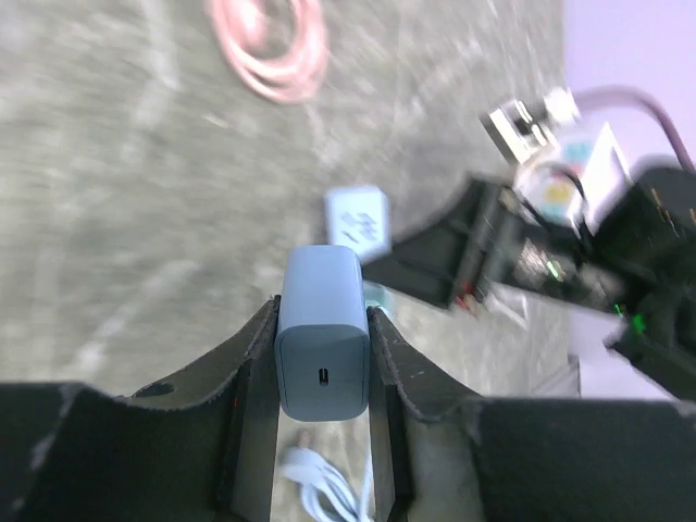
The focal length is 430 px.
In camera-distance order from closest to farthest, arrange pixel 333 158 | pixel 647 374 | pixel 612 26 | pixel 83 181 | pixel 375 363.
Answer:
pixel 375 363, pixel 83 181, pixel 647 374, pixel 333 158, pixel 612 26

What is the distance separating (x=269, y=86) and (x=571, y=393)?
74.5cm

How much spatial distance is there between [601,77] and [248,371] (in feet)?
2.562

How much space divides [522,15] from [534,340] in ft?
1.567

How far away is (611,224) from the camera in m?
0.276

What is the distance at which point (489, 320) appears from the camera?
22.86 inches

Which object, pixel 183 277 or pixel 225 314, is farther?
pixel 225 314

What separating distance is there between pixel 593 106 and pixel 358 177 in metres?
0.501

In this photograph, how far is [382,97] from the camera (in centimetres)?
42.6

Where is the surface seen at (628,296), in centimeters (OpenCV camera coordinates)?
(20.0, 2.3, 30.0)

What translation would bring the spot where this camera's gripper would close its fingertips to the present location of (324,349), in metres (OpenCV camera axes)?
(0.001, 0.003, -0.048)

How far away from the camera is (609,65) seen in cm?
65.3

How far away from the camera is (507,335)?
0.613 metres

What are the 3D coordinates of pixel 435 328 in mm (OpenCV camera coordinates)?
(105, 77, 505)

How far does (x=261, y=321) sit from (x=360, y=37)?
1.185 feet

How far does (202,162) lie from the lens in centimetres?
31.4

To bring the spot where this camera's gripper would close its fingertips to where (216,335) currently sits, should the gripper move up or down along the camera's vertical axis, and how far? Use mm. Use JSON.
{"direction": "down", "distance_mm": 38}

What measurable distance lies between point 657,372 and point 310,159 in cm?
30.7

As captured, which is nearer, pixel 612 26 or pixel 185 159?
pixel 185 159

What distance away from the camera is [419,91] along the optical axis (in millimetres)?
460

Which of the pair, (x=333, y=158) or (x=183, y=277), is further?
(x=333, y=158)

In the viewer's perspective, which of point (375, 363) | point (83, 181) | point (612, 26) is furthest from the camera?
point (612, 26)

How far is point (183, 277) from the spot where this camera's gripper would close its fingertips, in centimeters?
19.7

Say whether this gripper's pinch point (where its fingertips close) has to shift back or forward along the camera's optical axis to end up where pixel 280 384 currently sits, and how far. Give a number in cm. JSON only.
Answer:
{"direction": "back", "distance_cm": 6.9}

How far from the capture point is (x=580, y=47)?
0.678m

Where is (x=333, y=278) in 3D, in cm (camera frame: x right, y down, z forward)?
(-0.4, 0.5, 13.6)

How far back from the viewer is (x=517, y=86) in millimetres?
588
